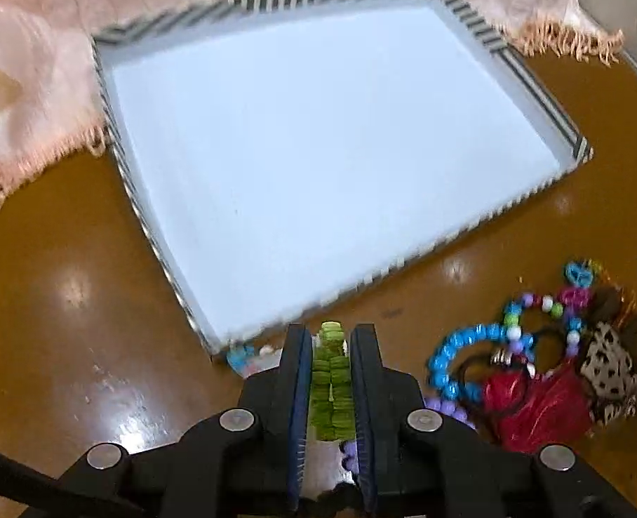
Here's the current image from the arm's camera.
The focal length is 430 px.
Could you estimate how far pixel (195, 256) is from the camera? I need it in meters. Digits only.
0.233
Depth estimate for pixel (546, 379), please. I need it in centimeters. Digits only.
23.2
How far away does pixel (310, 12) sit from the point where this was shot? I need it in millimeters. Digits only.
318
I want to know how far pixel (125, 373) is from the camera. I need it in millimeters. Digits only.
206
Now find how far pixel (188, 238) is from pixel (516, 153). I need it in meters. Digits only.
0.261
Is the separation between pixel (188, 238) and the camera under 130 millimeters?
no
